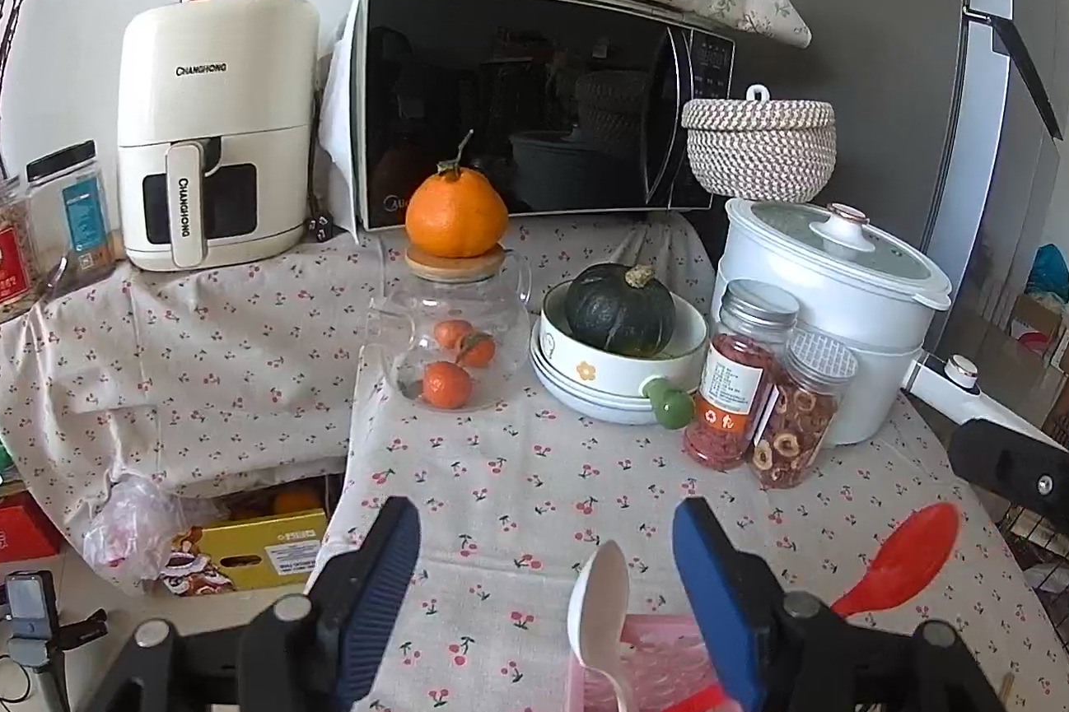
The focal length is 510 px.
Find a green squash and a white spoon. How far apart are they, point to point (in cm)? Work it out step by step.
Green squash: at (618, 309), depth ≈ 40.3 cm
White spoon: at (600, 595), depth ≈ 15.5 cm
Difference across the image ≈ 13.4 cm
Depth difference = 40.3 − 15.5 = 24.8 cm
Total distance = √(difference across the image² + depth difference²) = √(13.4² + 24.8²) = 28.2 cm
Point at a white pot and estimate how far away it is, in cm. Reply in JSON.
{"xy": [861, 286], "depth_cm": 32.0}
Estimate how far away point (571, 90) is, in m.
0.466
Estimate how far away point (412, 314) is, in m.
0.388
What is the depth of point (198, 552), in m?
0.486
